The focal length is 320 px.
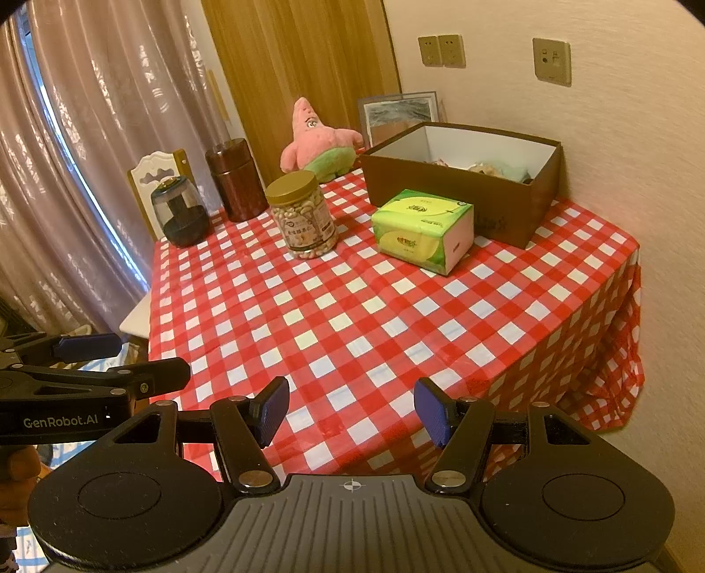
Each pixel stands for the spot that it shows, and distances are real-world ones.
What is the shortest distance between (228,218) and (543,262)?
0.728 m

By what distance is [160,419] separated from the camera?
2.83 inches

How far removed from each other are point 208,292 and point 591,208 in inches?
30.67

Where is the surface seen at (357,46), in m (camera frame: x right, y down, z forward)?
(0.019, -0.754, 0.743)

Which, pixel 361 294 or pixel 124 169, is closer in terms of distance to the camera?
pixel 361 294

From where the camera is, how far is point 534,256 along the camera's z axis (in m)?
0.467

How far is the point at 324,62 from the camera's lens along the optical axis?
746 millimetres

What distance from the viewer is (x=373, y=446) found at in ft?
1.063

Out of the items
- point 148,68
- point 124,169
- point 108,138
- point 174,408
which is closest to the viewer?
point 174,408

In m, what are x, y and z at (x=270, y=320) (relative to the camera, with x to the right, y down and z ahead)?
(-0.124, 0.023, 0.502)

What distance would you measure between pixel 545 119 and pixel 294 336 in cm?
63.9

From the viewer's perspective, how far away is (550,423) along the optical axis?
7.1cm

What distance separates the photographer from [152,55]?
1010 mm

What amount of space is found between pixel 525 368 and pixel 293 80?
876 mm

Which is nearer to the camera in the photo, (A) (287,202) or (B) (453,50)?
(A) (287,202)

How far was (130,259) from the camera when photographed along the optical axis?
157.7 cm

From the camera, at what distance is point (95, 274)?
4.956 ft

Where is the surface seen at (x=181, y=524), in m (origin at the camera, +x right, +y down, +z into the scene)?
(-0.028, 0.037, 0.041)

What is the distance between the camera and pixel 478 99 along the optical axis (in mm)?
645

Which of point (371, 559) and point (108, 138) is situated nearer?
point (371, 559)

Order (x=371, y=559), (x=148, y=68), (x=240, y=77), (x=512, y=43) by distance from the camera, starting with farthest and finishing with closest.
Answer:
1. (x=148, y=68)
2. (x=240, y=77)
3. (x=512, y=43)
4. (x=371, y=559)

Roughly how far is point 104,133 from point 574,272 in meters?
1.892

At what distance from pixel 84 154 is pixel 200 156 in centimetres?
65.4
